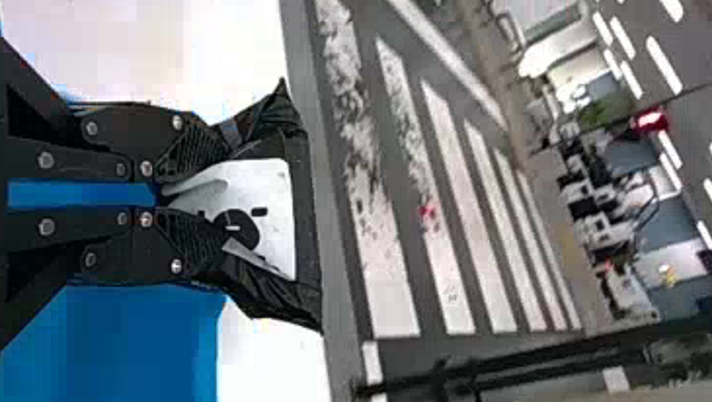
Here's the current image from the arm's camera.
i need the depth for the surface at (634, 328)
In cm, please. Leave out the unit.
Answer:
109
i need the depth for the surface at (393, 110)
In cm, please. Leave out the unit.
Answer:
298
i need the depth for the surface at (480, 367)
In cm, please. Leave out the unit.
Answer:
131
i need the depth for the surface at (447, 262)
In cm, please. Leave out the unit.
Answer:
271
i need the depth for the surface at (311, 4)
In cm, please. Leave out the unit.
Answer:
256
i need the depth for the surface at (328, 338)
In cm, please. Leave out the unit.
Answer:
158
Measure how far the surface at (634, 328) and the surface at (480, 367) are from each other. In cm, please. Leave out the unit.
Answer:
44
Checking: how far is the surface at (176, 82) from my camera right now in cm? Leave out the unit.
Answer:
41
